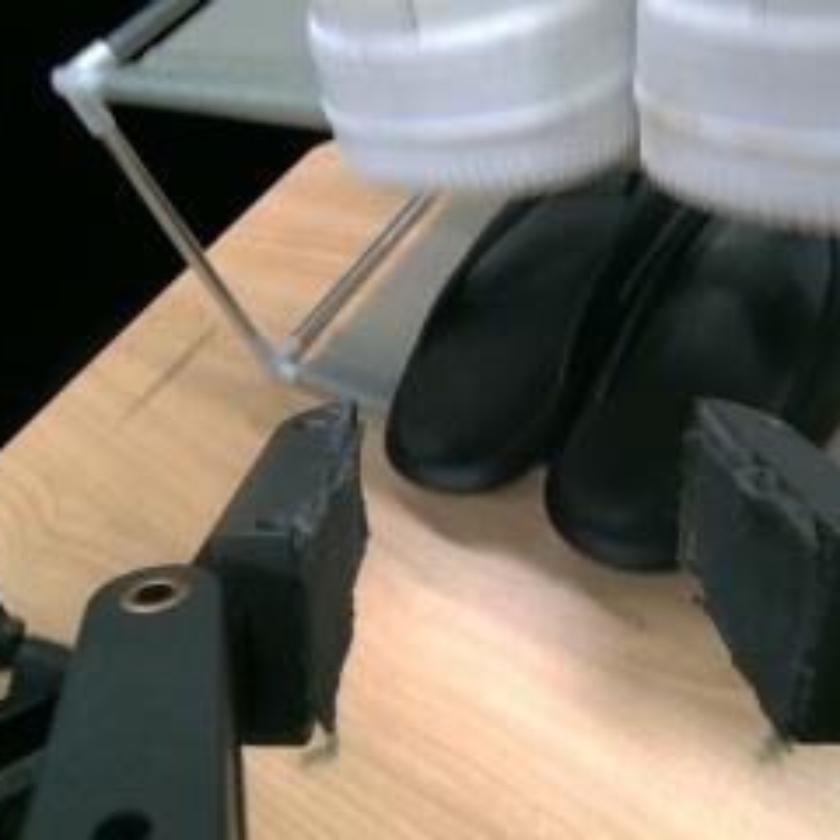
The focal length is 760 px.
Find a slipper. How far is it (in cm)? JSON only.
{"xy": [771, 309], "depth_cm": 34.1}
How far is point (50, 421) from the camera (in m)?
0.505
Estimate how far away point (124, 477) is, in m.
0.453
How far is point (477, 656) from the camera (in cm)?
32.7
